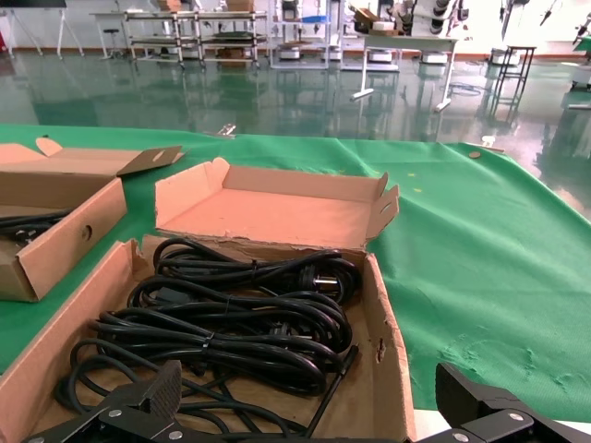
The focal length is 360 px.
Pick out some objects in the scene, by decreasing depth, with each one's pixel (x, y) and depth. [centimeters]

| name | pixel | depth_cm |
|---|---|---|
| black stool | [114, 53] | 498.0 |
| metal shelf cart | [177, 41] | 466.9 |
| metal shelf cart | [250, 39] | 434.9 |
| black stool | [522, 72] | 382.0 |
| open cardboard box | [364, 16] | 280.2 |
| white folding table | [371, 41] | 276.1 |
| open cardboard box | [54, 178] | 46.8 |
| open cardboard box | [244, 214] | 45.6 |
| coiled black power cable | [20, 229] | 40.7 |
| coiled black power cable | [283, 325] | 28.7 |

